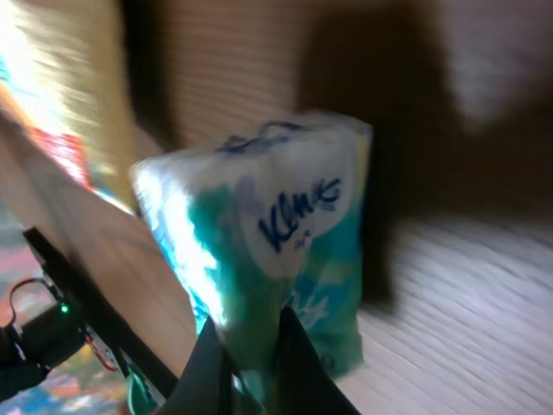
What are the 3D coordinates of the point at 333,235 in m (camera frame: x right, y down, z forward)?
(0.014, 0.007, 0.094)

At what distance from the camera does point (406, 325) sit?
11.0cm

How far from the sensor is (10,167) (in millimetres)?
456

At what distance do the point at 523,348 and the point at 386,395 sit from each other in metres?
0.058

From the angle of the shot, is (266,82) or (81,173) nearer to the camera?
(266,82)

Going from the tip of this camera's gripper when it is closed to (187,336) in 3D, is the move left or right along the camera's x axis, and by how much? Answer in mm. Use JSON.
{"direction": "left", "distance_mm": 55}

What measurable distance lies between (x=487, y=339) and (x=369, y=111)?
0.062 metres

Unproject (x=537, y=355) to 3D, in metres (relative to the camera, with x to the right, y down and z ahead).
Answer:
(0.057, 0.033, 0.088)

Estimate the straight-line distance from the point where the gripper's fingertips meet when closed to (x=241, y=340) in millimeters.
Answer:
19

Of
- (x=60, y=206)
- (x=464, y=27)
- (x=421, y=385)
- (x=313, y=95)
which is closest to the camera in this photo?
(x=464, y=27)

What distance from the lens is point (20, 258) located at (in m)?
0.929

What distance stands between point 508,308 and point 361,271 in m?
0.037

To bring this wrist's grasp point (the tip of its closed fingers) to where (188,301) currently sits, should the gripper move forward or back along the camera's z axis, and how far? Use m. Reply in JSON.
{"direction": "forward", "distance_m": 0.132}

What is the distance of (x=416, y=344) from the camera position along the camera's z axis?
11.1 cm

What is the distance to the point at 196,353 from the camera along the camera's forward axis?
0.236ft

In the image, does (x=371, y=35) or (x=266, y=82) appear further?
(x=266, y=82)

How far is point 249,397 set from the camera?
0.080 meters

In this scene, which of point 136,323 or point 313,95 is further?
point 136,323

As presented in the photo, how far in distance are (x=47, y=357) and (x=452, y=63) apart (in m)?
0.510

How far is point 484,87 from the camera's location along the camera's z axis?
0.069 m

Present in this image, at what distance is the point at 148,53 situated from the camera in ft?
0.428

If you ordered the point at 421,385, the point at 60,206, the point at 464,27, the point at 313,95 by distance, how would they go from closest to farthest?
the point at 464,27, the point at 313,95, the point at 421,385, the point at 60,206

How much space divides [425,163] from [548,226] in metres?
0.024

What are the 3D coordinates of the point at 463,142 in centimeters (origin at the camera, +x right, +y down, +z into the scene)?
(3.6, -1.3, 7.6)

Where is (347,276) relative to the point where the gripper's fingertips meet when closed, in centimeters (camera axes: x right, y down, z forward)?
(2.8, -1.6, 0.6)

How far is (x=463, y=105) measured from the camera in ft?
0.238
